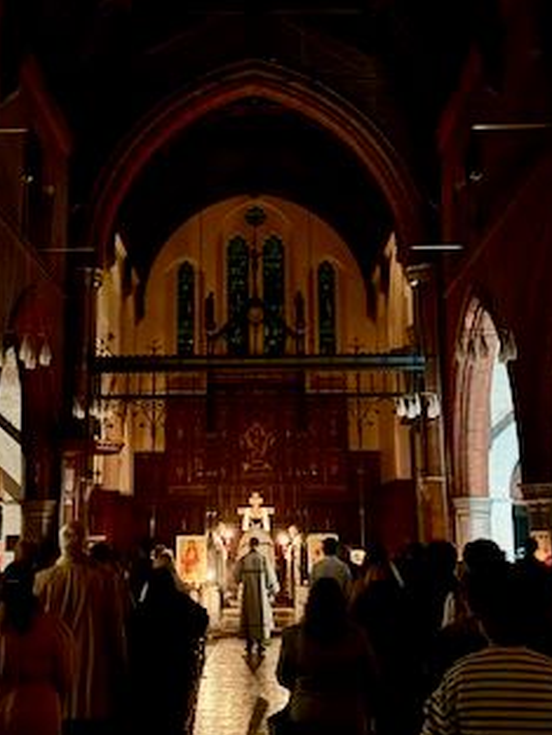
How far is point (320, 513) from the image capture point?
2865 centimetres

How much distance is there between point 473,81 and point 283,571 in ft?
41.1

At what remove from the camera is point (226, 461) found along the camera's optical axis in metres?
28.8

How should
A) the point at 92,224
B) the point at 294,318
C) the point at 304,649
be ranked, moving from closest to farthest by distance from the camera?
the point at 304,649 < the point at 92,224 < the point at 294,318

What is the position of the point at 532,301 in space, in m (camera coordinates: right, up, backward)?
(3.43, 0.89, -14.89)

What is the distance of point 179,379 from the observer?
101 feet

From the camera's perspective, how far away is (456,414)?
1980 centimetres

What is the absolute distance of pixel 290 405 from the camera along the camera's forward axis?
29129 millimetres

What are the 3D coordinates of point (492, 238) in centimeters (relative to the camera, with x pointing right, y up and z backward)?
(326, 196, -1672)

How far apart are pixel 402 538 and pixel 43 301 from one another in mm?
11212

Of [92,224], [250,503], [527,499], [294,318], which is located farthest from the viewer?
[294,318]

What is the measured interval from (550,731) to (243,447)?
1020 inches

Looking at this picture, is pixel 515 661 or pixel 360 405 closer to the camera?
pixel 515 661

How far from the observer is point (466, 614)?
5560 mm

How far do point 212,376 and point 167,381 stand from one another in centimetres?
250

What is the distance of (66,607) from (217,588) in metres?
15.6

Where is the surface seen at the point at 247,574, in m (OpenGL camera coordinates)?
(-0.41, -2.98, -16.13)

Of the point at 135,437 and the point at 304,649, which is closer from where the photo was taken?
the point at 304,649

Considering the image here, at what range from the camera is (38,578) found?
307 inches

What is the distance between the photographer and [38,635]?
5.00m

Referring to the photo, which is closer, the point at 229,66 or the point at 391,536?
the point at 229,66

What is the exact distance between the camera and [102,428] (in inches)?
866

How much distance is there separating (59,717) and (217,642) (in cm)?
1470
